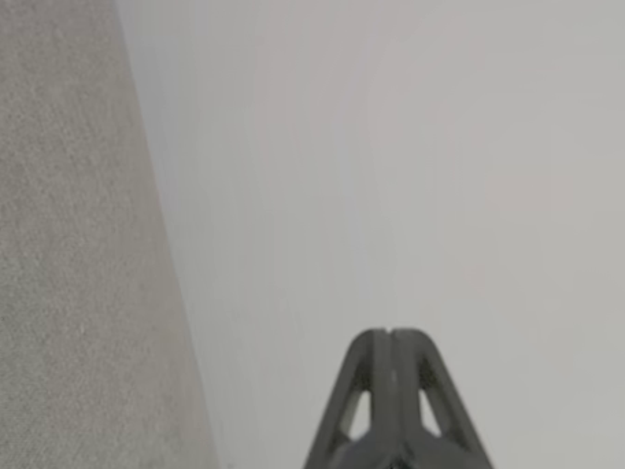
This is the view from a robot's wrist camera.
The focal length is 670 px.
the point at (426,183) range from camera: 23 in.
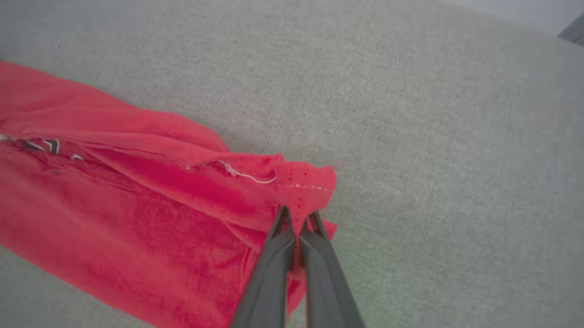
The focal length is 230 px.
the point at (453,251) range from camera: 6 in.
